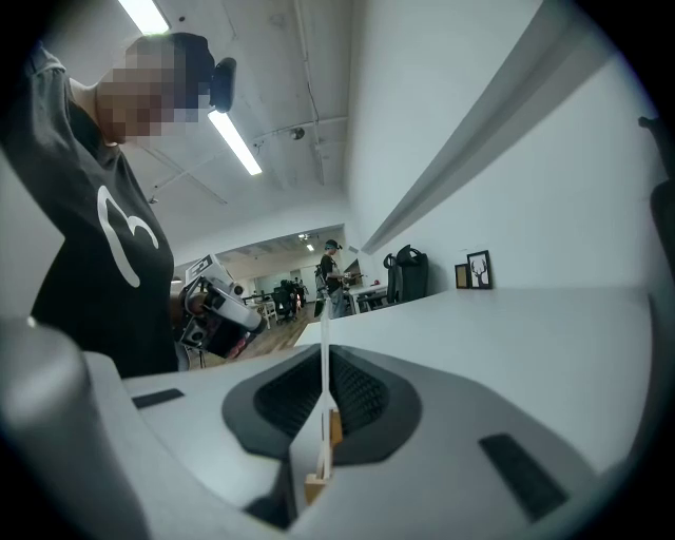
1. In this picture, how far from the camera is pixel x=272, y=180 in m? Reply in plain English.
Pixel x=272, y=180 sits 2.70 m from the camera.
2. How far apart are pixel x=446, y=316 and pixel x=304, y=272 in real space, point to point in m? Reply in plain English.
distance from pixel x=446, y=316 to pixel x=304, y=272 is roughly 3.87 m
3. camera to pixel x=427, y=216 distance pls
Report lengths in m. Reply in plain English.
Pixel x=427, y=216 is at a depth of 1.04 m.
